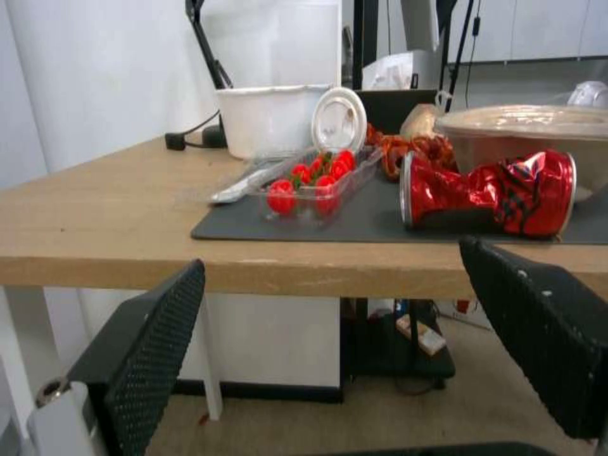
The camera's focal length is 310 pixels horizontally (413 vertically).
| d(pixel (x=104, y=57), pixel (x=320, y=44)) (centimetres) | 60 |
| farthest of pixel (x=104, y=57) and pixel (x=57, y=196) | pixel (x=104, y=57) |
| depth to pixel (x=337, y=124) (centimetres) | 46 |
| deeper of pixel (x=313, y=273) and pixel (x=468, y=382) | pixel (x=468, y=382) |
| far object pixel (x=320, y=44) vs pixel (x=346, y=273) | pixel (x=320, y=44) |
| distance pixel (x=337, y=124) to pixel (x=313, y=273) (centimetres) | 27 |
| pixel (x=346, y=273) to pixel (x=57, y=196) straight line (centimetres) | 40 |
